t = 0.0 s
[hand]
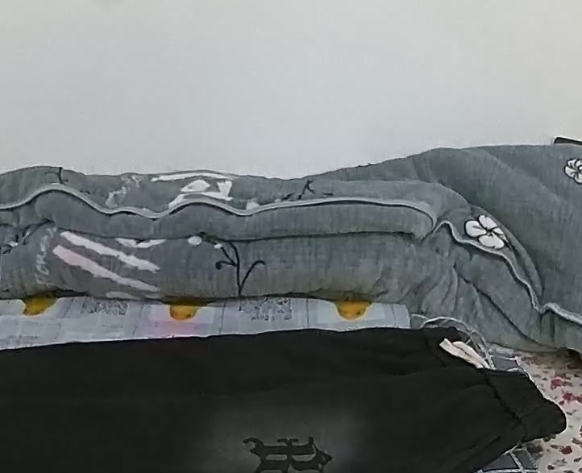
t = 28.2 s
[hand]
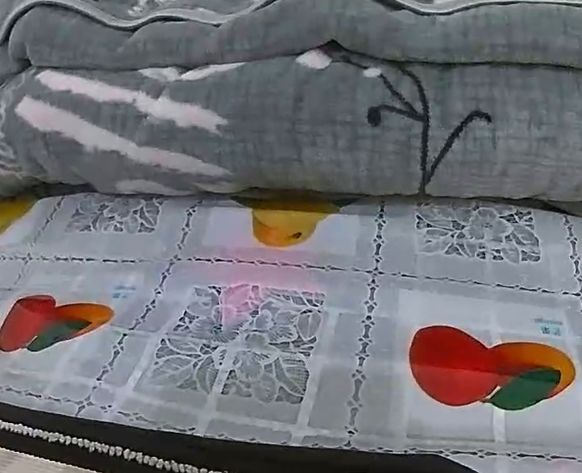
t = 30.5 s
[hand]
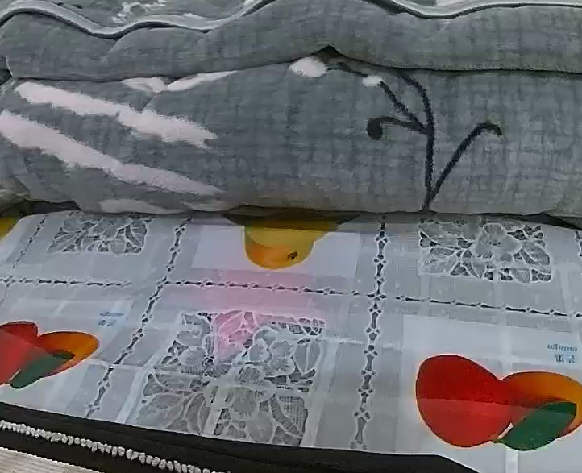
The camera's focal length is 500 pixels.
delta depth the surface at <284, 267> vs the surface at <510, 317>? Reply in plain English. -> The surface at <284, 267> is farther by 41 mm.
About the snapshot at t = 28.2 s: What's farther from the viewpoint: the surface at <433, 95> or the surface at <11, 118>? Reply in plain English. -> The more distant is the surface at <11, 118>.
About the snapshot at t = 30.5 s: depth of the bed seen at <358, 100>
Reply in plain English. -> The camera is 259 mm from the bed seen at <358, 100>.
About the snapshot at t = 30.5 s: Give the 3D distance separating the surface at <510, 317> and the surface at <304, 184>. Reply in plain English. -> My estimate is 131 mm.
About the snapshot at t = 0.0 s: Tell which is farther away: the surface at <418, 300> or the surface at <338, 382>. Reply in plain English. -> The surface at <418, 300> lies farther out.
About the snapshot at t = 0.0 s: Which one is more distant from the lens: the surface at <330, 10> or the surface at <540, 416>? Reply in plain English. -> The surface at <330, 10> sits farther back.
